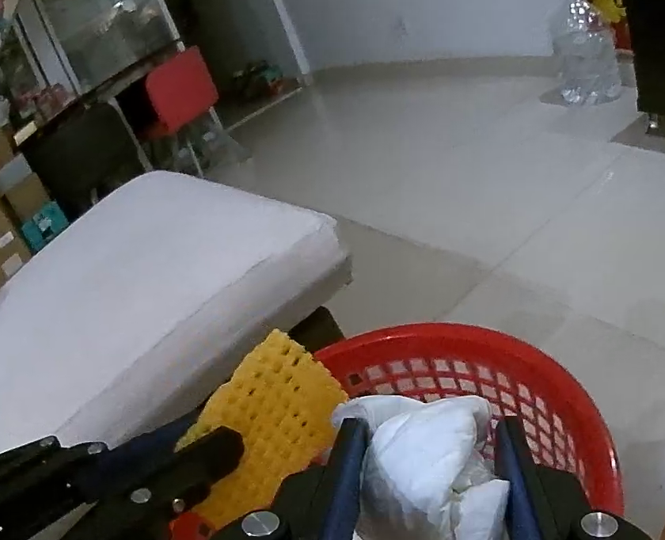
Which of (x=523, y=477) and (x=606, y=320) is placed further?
(x=606, y=320)

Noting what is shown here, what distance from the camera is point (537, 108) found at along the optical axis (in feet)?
5.21

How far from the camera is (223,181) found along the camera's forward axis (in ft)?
7.78

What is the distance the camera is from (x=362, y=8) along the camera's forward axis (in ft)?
8.50

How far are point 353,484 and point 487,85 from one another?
7.142 ft

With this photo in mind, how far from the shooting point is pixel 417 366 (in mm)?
247

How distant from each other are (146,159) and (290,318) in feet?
6.71

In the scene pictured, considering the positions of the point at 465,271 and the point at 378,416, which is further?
the point at 465,271

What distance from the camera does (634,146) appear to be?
3.756 ft

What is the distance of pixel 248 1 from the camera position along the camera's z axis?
3494 mm

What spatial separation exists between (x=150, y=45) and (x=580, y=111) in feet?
9.23

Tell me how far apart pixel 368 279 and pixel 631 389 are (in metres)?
0.66

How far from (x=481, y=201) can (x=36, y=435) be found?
112.7 centimetres

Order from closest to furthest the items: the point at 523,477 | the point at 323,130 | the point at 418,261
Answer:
the point at 523,477 < the point at 418,261 < the point at 323,130

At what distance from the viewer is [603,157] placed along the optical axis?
3.812 feet

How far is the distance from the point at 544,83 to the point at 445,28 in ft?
2.27

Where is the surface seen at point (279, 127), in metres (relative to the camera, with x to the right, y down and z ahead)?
(-0.326, -0.824, 2.767)

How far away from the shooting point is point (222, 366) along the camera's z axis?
0.47m

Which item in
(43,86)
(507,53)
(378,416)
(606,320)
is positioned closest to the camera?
(378,416)

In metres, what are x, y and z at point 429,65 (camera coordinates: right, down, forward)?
(0.471, -1.096, 2.404)

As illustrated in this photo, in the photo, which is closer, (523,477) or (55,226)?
(523,477)

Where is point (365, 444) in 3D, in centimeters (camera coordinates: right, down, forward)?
(0.6, 3.8, 10.3)

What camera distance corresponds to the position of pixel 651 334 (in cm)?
68.4
